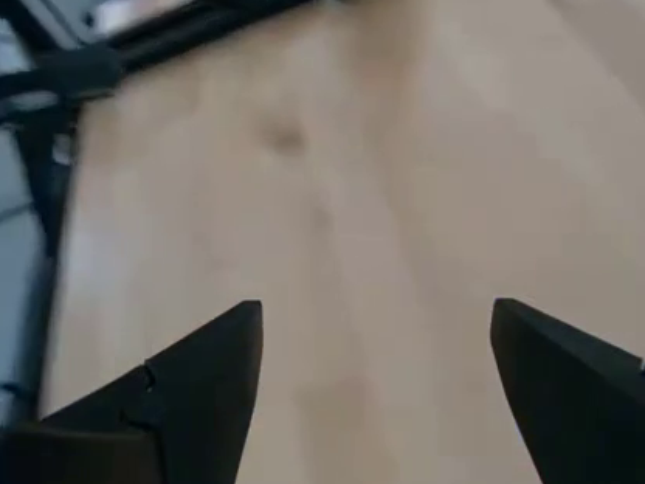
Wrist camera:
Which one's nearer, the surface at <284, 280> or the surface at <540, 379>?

the surface at <540, 379>

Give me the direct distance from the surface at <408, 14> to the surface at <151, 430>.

roughly 49.5 cm

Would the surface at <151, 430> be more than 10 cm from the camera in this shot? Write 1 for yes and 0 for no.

0

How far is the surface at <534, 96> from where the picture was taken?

roughly 37.9 cm

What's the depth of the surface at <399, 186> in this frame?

roughly 37.2 cm

